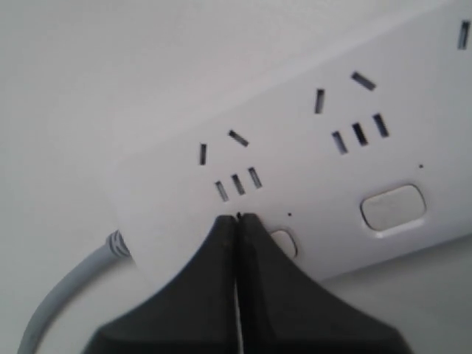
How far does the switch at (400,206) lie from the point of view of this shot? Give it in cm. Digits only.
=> 11.3
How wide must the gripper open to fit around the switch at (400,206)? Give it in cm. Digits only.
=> 1.1
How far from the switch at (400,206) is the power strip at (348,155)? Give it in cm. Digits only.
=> 2.2
